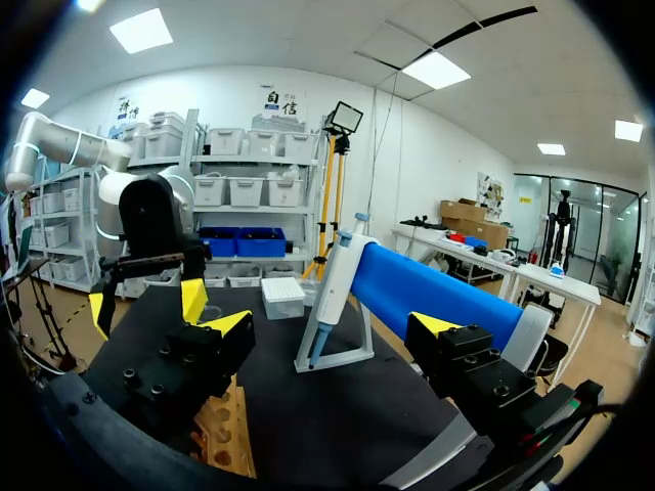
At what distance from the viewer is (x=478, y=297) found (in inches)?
4.79

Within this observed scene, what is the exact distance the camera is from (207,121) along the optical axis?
178.0 cm

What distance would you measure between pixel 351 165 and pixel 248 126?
1.273 m

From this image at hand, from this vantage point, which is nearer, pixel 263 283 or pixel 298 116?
pixel 263 283

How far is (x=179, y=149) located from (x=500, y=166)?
5.762m

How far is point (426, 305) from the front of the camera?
16.2cm

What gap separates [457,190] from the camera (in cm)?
318.0

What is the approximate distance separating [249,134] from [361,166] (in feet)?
4.618

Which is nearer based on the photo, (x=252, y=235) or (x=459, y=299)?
(x=459, y=299)

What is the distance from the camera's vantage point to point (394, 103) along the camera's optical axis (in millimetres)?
2479

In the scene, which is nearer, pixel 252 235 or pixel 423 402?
pixel 423 402

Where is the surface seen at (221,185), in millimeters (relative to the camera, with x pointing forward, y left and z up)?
(1498, 863, 420)

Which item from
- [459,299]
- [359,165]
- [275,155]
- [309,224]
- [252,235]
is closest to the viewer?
[459,299]

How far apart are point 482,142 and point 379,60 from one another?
2.992 m

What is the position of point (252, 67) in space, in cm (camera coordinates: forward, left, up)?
(177.9, 92.3, 199.8)

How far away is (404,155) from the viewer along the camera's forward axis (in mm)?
2687

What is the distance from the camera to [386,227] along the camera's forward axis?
278.6cm

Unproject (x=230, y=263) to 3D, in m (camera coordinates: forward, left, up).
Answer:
(2.041, 1.039, -0.247)

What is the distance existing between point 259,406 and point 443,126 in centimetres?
386.5

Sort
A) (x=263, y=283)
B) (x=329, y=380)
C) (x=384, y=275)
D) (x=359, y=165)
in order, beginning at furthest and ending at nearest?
(x=359, y=165) > (x=263, y=283) > (x=329, y=380) > (x=384, y=275)

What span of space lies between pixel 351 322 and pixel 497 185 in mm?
4912

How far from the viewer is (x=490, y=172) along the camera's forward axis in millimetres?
3481

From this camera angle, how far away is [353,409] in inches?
10.61
